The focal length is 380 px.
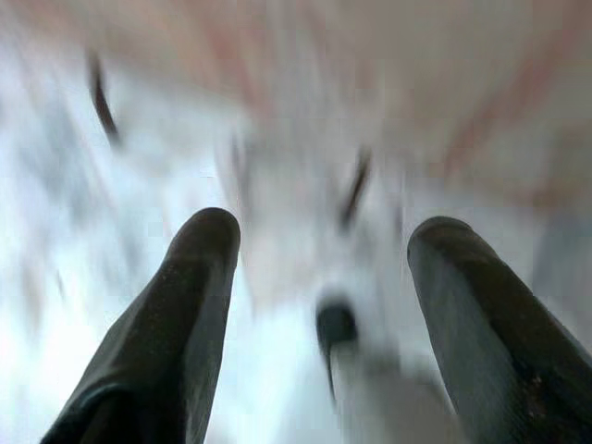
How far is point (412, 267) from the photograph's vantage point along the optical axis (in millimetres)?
109

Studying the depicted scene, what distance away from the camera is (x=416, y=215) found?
27.38 inches

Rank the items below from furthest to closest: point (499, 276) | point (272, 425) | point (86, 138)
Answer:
point (86, 138) → point (272, 425) → point (499, 276)

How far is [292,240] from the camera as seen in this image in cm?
69.5

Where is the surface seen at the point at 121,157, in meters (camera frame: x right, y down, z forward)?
(-0.349, -0.126, 0.733)

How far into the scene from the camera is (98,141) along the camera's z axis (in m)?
0.741

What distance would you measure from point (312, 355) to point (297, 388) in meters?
0.061

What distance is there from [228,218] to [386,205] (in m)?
0.623

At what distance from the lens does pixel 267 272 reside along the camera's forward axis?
2.257 feet

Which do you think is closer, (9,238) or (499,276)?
(499,276)

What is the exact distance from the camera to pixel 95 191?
28.58 inches

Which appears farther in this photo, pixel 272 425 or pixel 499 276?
pixel 272 425

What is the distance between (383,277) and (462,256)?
24.28 inches

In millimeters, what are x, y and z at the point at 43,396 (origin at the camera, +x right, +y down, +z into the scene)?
(-469, 320, 682)

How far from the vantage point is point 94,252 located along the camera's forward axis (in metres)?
0.710

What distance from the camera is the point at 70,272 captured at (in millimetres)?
708

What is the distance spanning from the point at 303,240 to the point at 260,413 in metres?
0.312

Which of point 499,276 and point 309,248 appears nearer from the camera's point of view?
point 499,276

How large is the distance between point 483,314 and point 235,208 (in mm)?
661

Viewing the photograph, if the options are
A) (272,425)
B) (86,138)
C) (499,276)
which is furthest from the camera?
(86,138)

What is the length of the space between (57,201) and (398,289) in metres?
0.673

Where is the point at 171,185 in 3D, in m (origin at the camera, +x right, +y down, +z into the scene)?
(-0.246, -0.070, 0.721)

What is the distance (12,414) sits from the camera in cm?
68.0
